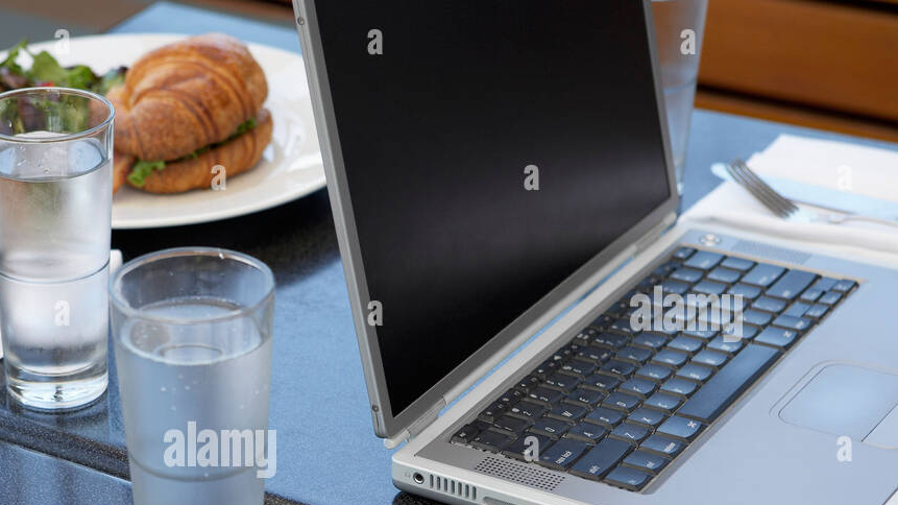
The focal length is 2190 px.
Depth estimate for the laptop keyboard, please. In m, please.

Around 1.1 m

Depth of the plate with croissant sandwich at pixel (160, 130) from the viewer (m)?

Around 1.3 m

